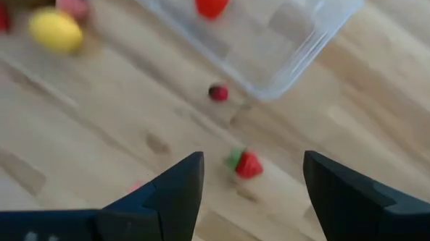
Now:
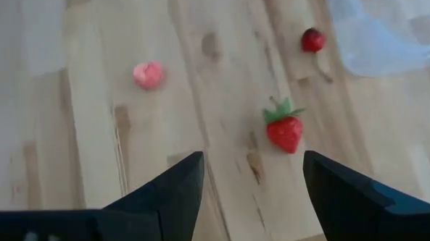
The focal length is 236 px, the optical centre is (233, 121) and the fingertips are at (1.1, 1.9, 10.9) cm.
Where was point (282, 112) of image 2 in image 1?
[236, 153]
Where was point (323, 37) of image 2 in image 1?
[223, 88]
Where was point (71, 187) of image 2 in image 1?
out of view
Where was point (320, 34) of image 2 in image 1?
[220, 87]
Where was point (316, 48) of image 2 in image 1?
[224, 97]
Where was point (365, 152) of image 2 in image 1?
[304, 137]
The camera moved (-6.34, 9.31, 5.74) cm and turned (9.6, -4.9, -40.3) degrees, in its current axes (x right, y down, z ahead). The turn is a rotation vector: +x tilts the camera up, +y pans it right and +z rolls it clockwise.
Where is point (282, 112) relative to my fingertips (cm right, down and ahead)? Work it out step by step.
Match in image 1: (236, 153)
Lens distortion: small
With the camera's turn undone = (236, 153) rotated by (-9.6, 4.9, 40.3) degrees = (219, 192)
Disparity in y = 192 − 112 = 80 px
Pixels from centre = 192 − 121 = 71 px
Depth = (focal length × move down − pixels from centre × move ahead) ÷ disparity = (236 × 9.31 − 71 × 5.74) ÷ 80 = (2197.16 − 407.54) ÷ 80 = 1789.62 ÷ 80 = 22.4 cm
Right of the camera = (x − centre x) × depth ÷ focal length = (282 − 233) × 22.4 ÷ 236 = 4.7 cm
Down from the camera = (y − centre y) × depth ÷ focal length = (112 − 121) × 22.4 ÷ 236 = -0.9 cm
Offset = (right, down, depth) − fingertips = (4.7, -0.9, 22.4) − (1.1, 1.9, 10.9) = (3.6, -2.8, 11.5) cm
Between the fingers? no
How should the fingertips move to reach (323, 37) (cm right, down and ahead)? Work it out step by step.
Match in image 1: (223, 88)
Lens distortion: small
With the camera's turn undone = (223, 88) rotated by (-9.6, 4.9, 40.3) degrees = (252, 133)
Disparity in y = 133 − 37 = 96 px
Pixels from centre = 133 − 121 = 12 px
Depth = (focal length × move down − pixels from centre × move ahead) ÷ disparity = (236 × 9.31 − 12 × 5.74) ÷ 96 = (2197.16 − 68.88) ÷ 96 = 2128.28 ÷ 96 = 22.2 cm
Right of the camera = (x − centre x) × depth ÷ focal length = (323 − 233) × 22.2 ÷ 236 = 8.5 cm
Down from the camera = (y − centre y) × depth ÷ focal length = (37 − 121) × 22.2 ÷ 236 = -7.9 cm
Offset = (right, down, depth) − fingertips = (8.5, -7.9, 22.2) − (1.1, 1.9, 10.9) = (7.4, -9.8, 11.3) cm
Between the fingers? no
